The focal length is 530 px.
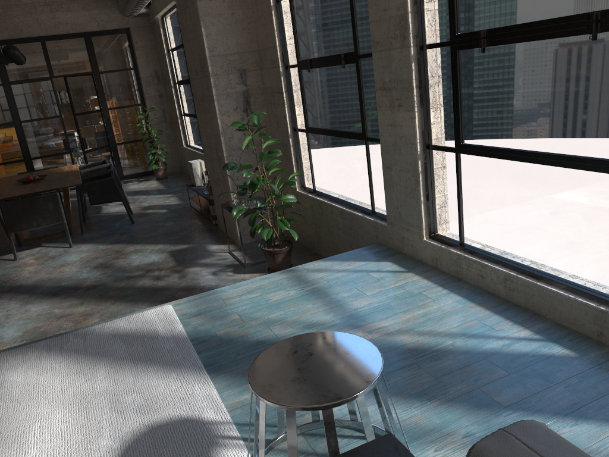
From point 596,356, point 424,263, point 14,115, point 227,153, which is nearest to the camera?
point 596,356

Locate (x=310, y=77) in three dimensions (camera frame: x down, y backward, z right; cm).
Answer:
(-140, -486, 5)

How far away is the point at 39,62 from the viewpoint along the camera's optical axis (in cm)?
1059

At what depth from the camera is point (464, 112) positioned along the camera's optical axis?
3.09 m

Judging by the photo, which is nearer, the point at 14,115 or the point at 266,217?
the point at 266,217

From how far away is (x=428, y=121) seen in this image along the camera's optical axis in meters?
3.42

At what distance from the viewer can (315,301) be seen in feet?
10.9

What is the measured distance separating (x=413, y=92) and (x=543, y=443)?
2720 mm

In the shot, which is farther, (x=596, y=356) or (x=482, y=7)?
(x=482, y=7)

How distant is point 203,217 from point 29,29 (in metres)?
5.94

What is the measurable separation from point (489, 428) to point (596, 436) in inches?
14.4

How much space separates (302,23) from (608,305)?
349 cm

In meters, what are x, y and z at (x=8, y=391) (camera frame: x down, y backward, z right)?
(0.85, -2.76, -1.55)

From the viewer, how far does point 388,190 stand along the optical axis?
12.9 ft

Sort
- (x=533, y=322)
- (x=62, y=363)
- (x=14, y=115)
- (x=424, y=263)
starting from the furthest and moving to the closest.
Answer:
(x=14, y=115)
(x=424, y=263)
(x=62, y=363)
(x=533, y=322)

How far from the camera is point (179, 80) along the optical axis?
10.2m

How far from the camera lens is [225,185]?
240 inches

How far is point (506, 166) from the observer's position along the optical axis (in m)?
2.89

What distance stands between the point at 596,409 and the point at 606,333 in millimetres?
528

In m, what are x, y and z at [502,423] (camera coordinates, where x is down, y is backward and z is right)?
(0.76, -2.05, 0.77)

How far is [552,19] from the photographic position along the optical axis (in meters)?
2.40

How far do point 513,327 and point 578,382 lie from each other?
52 cm

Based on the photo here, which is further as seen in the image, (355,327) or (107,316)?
(107,316)
